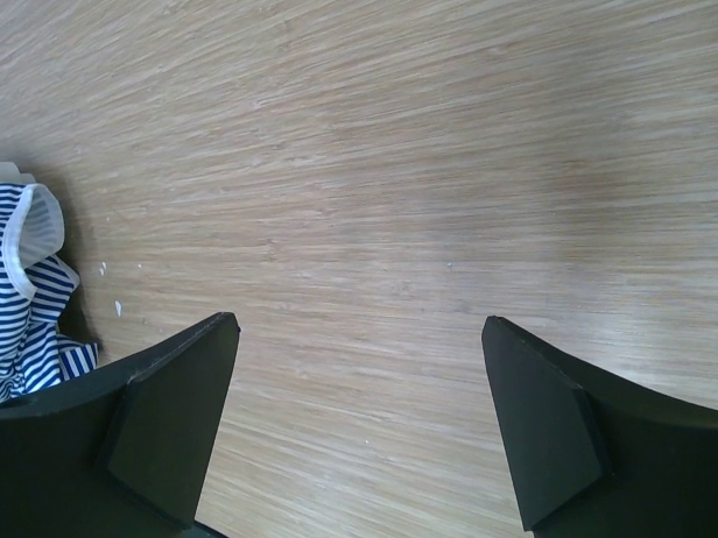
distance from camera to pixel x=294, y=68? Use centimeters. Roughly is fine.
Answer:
27 centimeters
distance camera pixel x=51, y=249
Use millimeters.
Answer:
445 millimeters
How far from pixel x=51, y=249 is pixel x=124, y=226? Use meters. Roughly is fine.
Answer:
0.09 meters
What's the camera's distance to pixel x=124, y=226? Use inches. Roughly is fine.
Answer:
16 inches
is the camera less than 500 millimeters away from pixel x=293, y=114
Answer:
yes
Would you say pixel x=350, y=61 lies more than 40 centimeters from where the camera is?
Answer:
no
